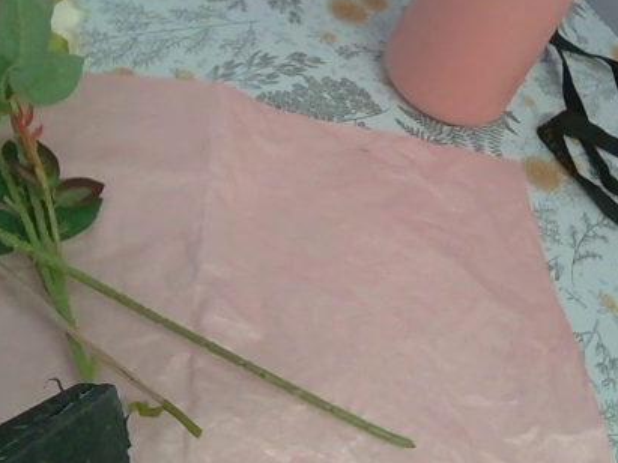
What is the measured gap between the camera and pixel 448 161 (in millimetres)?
529

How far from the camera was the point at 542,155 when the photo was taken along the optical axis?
1.880 ft

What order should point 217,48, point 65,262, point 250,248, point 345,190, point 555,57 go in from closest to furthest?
1. point 65,262
2. point 250,248
3. point 345,190
4. point 217,48
5. point 555,57

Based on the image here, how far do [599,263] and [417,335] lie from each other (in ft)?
0.64

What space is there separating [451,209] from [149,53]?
0.26m

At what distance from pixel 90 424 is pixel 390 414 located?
1.028ft

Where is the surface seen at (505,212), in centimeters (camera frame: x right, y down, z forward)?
(16.1, -1.5, 51.5)

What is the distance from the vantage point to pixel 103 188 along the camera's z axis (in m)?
0.41

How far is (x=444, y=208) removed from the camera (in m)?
0.50

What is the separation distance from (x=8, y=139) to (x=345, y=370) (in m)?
0.25

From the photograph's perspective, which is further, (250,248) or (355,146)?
(355,146)

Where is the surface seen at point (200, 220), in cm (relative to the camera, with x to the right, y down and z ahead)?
(-6.5, -0.8, 42.2)

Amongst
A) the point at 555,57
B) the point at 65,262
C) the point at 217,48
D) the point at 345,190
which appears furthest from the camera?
the point at 555,57

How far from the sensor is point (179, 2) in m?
0.55

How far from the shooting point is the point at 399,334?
42.2cm

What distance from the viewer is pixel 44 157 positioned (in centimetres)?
40.3

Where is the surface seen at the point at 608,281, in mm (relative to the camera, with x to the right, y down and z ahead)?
(244, 42, 504)

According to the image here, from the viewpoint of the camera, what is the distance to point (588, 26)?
74.7cm

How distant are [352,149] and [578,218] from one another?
0.21 metres

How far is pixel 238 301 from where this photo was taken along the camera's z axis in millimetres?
403

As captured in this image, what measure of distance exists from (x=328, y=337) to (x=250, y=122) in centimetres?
17.1

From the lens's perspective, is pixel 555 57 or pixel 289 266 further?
pixel 555 57
